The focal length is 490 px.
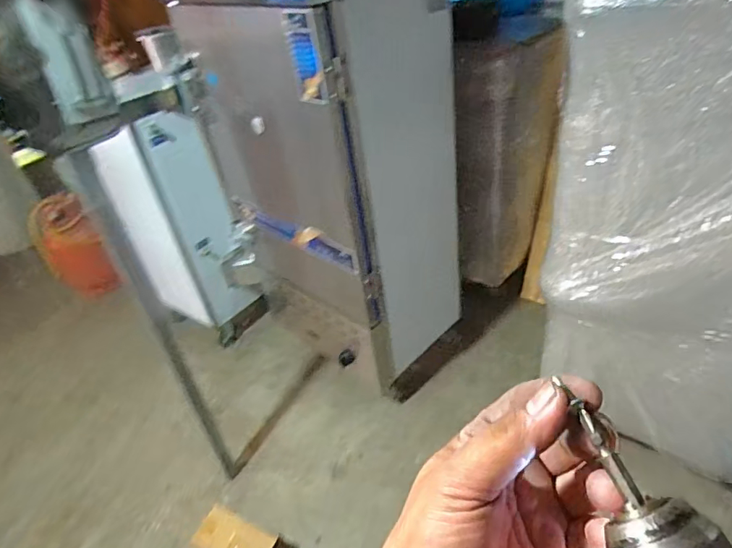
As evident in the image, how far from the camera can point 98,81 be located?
4.607 ft

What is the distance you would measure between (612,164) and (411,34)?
0.699 m

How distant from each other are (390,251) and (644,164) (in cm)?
88.0

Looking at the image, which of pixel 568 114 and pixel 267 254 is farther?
pixel 267 254

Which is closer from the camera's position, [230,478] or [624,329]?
[624,329]

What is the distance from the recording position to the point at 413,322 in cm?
181.0

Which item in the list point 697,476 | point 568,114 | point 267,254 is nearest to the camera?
point 568,114

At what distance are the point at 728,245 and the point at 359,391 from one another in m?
1.273

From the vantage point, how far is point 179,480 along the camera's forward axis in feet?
5.958

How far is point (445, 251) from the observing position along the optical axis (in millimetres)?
1778

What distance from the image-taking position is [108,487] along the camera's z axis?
1811 millimetres

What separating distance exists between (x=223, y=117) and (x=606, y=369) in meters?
1.492

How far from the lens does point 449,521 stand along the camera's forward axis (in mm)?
205

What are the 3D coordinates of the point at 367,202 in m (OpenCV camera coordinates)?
(0.005, -0.207, 1.394)

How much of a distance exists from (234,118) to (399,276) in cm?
79.1

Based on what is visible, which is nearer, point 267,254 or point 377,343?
point 377,343

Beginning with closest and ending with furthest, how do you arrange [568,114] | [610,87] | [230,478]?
[610,87] < [568,114] < [230,478]

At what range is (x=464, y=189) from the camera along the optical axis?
6.620 ft

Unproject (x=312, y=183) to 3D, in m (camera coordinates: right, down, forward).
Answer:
(-0.157, -0.269, 1.441)

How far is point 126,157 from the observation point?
1805 mm

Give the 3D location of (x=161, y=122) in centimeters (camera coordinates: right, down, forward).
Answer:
(-73.8, -55.1, 179.1)

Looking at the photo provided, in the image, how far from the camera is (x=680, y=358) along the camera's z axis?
1318 mm

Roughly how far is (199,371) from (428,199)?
1259 millimetres
